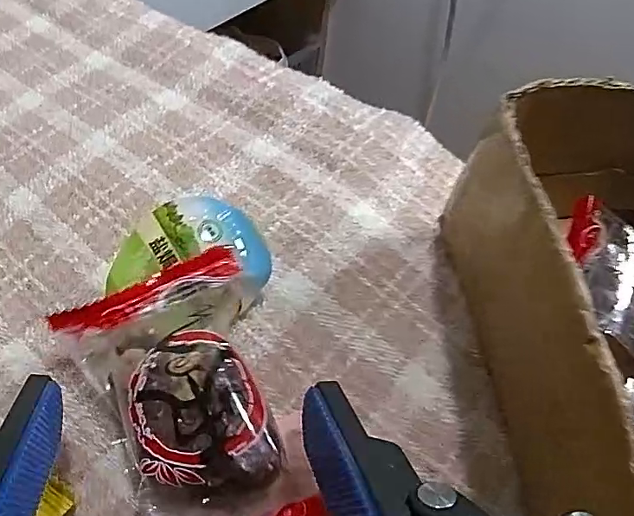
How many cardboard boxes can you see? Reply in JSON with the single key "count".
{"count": 1}
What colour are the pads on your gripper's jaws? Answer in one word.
Blue
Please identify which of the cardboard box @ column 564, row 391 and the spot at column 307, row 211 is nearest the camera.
The cardboard box @ column 564, row 391
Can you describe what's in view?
A clear snack packet with a red top edge lies between two blue-padded gripper jaws on a pink-and-white checked cloth, with a green and blue package behind it and an open cardboard box on the right.
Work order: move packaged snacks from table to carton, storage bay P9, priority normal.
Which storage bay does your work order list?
Storage bay P9
